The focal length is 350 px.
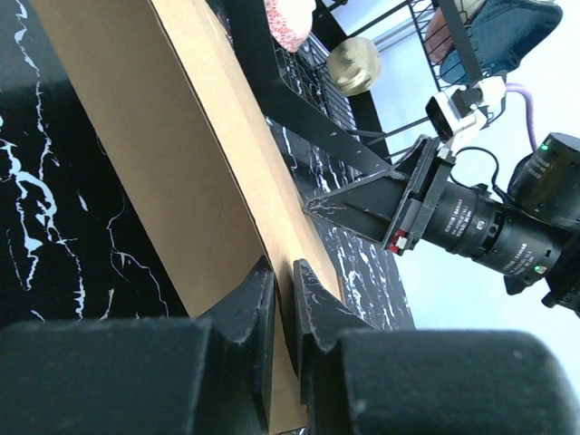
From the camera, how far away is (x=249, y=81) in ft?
1.252

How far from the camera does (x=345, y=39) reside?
28.09 inches

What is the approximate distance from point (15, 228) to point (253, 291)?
158 mm

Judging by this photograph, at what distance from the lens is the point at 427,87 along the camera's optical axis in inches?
30.83

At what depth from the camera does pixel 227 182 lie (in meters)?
0.126

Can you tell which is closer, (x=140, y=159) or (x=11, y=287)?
(x=140, y=159)

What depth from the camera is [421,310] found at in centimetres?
77.8

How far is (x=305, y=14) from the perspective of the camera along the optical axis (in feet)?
1.646

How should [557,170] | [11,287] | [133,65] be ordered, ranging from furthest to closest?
[557,170] → [11,287] → [133,65]

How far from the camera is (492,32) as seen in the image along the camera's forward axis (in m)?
0.511

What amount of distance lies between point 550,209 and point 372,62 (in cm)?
48.7

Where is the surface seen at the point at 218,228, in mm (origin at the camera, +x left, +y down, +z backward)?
(27, 3, -133)

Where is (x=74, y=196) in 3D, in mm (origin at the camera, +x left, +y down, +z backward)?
(133, -15, -214)

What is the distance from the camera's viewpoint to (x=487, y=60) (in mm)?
563

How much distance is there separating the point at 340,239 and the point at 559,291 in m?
0.296

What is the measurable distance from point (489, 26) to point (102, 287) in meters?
0.583

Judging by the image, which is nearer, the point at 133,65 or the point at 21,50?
the point at 133,65

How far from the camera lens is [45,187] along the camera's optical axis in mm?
201

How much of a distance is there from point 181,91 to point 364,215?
0.217 m

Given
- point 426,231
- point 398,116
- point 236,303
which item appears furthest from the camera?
point 398,116

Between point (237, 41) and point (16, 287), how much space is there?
33.3 centimetres

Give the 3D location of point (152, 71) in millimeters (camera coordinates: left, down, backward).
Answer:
(50, -54, -128)

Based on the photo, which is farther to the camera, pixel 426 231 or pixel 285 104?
pixel 285 104
